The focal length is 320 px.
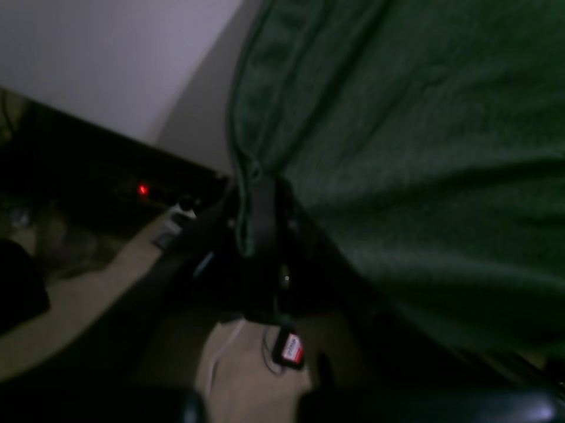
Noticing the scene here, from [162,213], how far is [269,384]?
64.2 cm

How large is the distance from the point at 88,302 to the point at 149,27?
96.9 cm

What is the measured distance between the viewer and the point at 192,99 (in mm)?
173

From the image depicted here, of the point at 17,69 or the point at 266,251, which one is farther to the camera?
the point at 17,69

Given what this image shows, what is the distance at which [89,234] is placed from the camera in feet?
2.866

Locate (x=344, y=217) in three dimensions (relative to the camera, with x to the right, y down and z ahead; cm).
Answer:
(3.2, 0.3, 17.0)

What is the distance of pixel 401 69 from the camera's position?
0.553 ft

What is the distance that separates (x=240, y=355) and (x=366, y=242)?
0.945 meters

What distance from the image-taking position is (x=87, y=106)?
0.540 feet

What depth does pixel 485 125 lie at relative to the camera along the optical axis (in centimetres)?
18.5

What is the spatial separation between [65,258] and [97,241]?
0.104 meters

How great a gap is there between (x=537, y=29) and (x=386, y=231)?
0.136 m

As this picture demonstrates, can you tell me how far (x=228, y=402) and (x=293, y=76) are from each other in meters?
1.105

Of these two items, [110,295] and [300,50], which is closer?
[300,50]

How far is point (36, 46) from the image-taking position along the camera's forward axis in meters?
0.157

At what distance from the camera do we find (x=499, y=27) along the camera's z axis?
18.0cm

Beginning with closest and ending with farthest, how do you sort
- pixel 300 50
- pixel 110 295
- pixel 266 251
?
pixel 266 251, pixel 300 50, pixel 110 295

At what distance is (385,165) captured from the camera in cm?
17.2

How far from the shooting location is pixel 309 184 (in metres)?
0.159

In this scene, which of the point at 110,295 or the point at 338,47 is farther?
the point at 110,295

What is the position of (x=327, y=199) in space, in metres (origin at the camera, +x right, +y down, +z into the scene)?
(0.022, -0.006, 0.164)

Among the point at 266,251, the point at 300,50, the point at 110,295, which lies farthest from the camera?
the point at 110,295

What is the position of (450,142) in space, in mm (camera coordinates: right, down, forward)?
(90, -37, 181)
